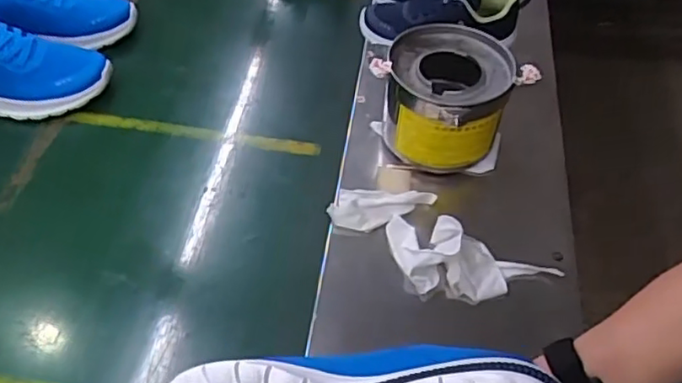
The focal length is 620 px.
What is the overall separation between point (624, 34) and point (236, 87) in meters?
1.43

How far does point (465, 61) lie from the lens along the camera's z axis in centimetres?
71.0

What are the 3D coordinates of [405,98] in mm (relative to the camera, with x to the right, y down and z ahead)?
(67, -99, 652)

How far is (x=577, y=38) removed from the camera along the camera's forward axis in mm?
1824

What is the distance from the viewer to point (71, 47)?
79.2 centimetres

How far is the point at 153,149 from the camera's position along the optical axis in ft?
2.53

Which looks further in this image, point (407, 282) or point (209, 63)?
point (209, 63)

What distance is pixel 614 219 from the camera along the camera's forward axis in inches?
64.77

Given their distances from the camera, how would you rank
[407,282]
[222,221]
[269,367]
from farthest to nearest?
[222,221]
[407,282]
[269,367]

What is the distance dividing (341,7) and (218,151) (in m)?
0.37

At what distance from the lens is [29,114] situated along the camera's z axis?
773mm

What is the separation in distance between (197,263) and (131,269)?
2.78 inches

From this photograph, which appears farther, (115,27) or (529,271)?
(115,27)

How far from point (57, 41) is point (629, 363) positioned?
2.422 feet

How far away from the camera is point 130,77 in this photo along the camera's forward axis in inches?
32.75

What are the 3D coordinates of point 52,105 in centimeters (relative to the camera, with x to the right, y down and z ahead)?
(-35.6, -10.6, 76.4)

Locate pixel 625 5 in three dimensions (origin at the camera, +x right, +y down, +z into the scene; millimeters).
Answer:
(823, -538, 1787)

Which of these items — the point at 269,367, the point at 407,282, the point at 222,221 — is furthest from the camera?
the point at 222,221

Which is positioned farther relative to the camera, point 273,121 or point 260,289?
point 273,121

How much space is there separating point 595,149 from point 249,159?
1281mm

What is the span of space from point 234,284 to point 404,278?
0.18 m

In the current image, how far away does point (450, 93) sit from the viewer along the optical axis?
2.164ft

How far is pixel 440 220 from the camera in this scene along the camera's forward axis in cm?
65.7
